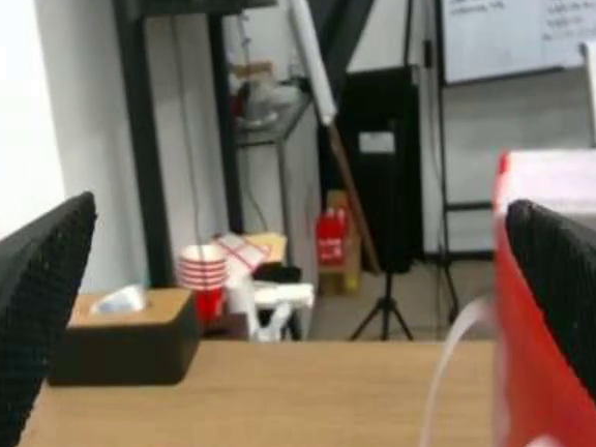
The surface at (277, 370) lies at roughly 742 mm from the camera.
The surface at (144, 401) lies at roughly 708 mm from the camera.
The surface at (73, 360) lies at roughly 738 mm from the camera.
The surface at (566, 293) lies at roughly 105 mm from the camera.
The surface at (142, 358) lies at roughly 728 mm from the camera.
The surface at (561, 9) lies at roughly 2304 mm from the camera.
